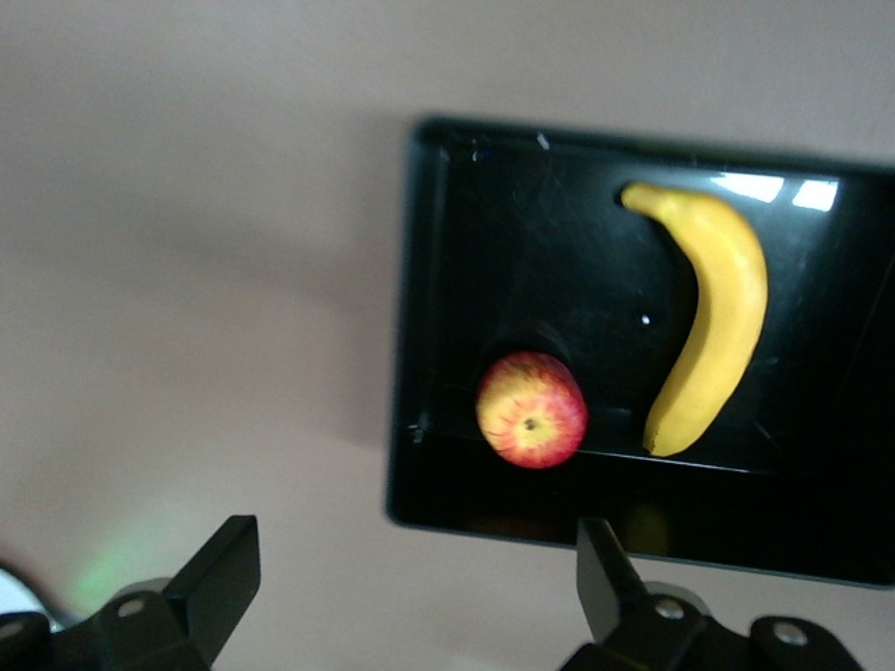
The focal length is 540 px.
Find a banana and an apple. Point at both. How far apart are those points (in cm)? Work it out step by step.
Banana: at (722, 248), depth ≈ 32.6 cm
Apple: at (529, 401), depth ≈ 34.2 cm
Gap in the image plane ≈ 14.9 cm
Depth gap = 34.2 - 32.6 = 1.6 cm
Total distance = √(gap in the image plane² + depth gap²) = √(14.9² + 1.6²) = 15.0 cm
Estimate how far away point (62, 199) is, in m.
0.386
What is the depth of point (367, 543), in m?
0.475
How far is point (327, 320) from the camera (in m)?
0.403
